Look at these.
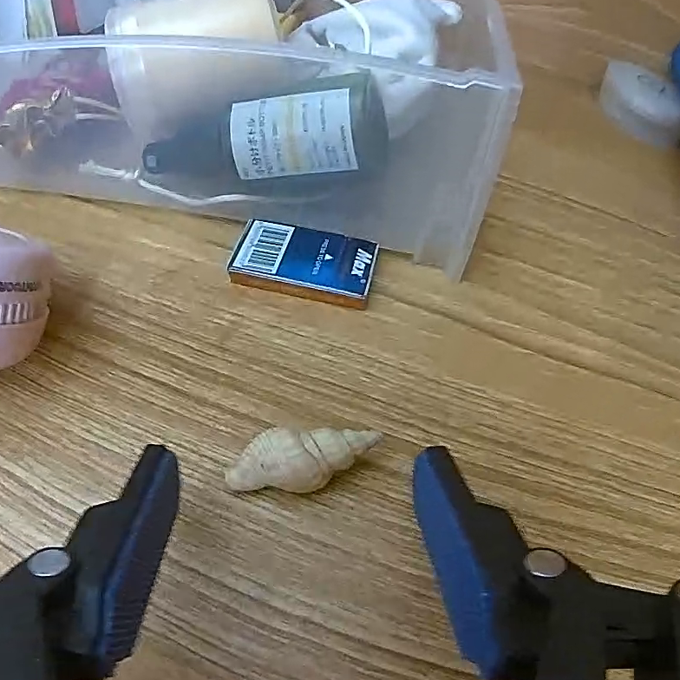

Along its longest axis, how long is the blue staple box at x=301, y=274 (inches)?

1.9 in

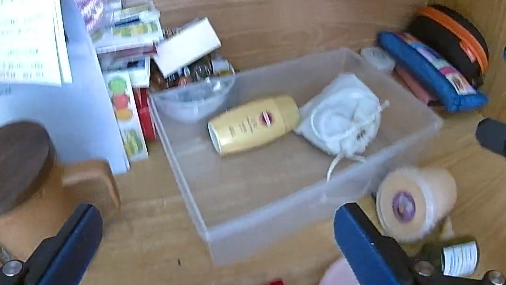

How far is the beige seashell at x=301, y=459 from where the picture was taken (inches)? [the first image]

5.1 in

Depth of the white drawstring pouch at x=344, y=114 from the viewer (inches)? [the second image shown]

11.8 in

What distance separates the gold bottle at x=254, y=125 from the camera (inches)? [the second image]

12.2 in

